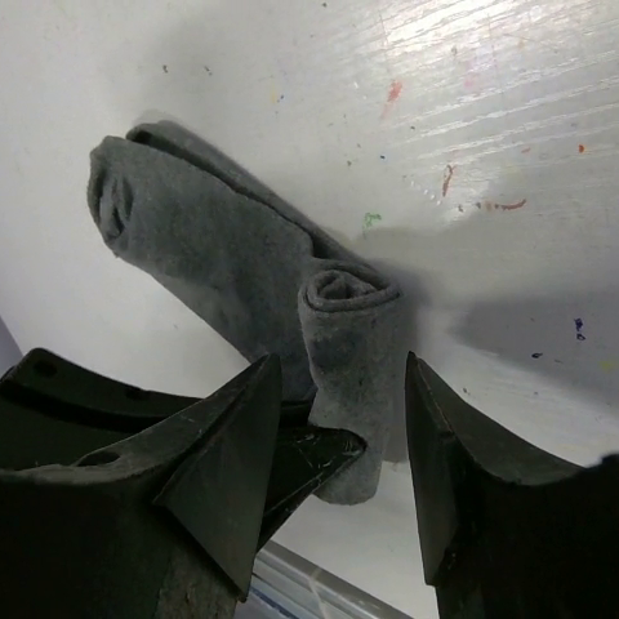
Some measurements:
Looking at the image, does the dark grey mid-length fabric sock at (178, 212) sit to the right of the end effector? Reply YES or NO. NO
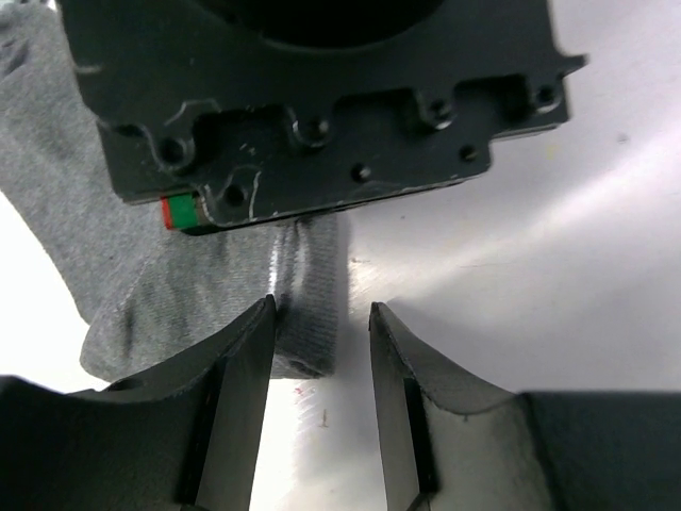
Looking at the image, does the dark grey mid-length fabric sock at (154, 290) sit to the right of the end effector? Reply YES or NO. NO
